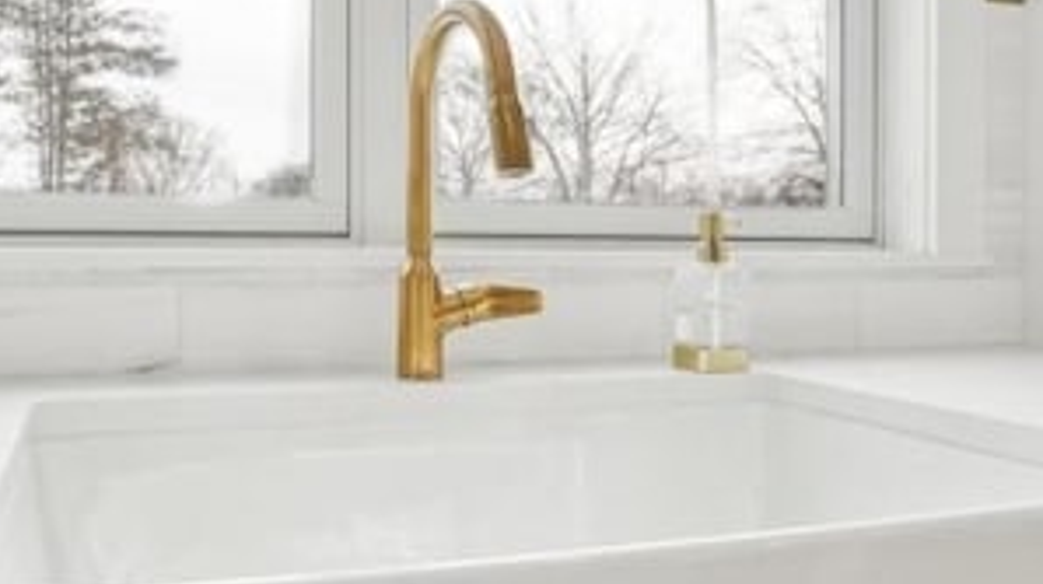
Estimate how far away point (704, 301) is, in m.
1.392
